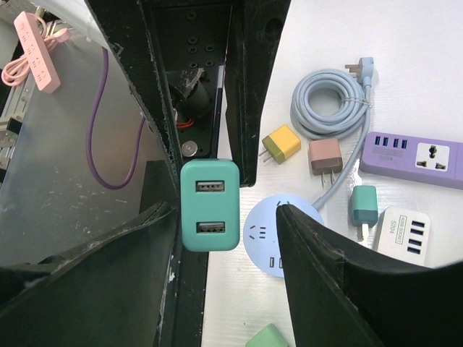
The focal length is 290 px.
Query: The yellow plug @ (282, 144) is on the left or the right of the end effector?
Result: Right
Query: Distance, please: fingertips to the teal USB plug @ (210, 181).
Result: 1.1 inches
